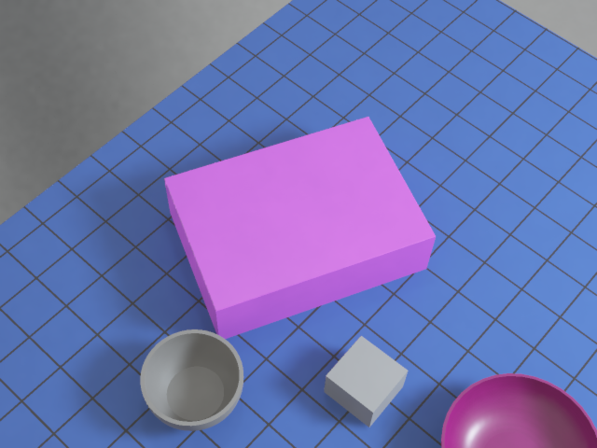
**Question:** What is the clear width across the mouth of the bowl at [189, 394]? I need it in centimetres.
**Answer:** 9.8 cm

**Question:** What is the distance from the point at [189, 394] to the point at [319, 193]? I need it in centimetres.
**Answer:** 26.5 cm

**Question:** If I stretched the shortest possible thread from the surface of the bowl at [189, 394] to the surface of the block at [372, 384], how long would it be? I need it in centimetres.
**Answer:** 8.6 cm

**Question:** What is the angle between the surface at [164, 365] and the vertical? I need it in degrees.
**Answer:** 29°

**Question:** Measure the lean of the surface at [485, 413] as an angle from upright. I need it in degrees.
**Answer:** 57°

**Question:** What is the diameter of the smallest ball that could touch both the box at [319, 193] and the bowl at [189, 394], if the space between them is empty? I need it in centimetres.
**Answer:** 1.4 cm

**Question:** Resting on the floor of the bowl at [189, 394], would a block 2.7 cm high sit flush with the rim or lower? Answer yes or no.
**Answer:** Yes

